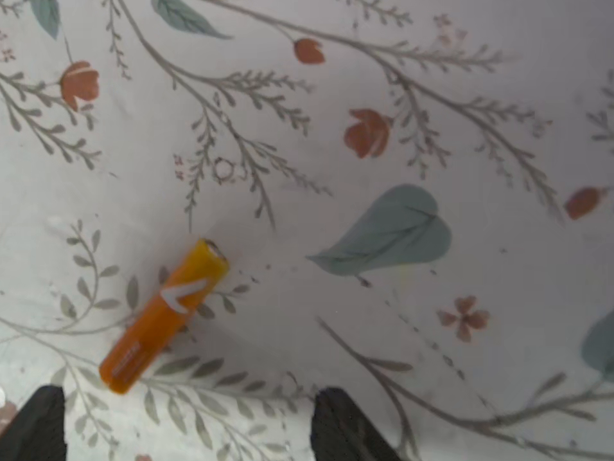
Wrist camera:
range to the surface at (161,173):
0.110m
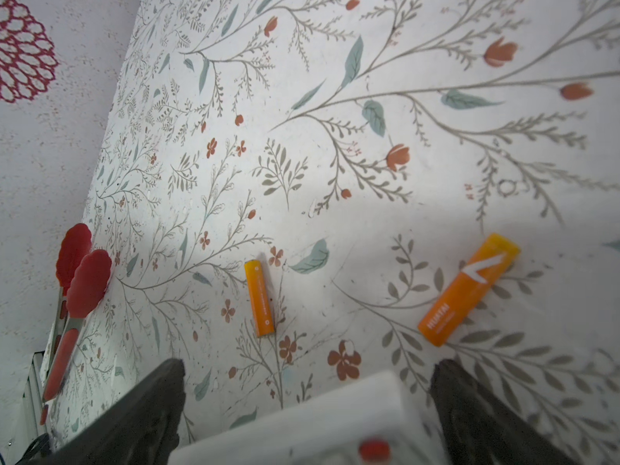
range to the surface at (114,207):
0.368m
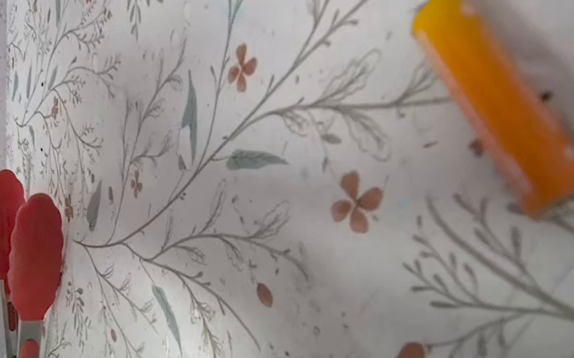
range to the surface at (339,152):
0.124m
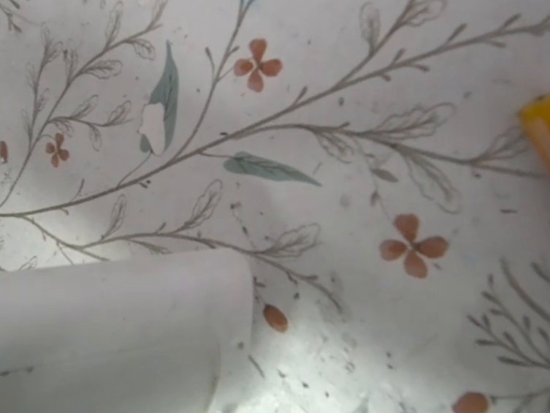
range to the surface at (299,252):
0.143m
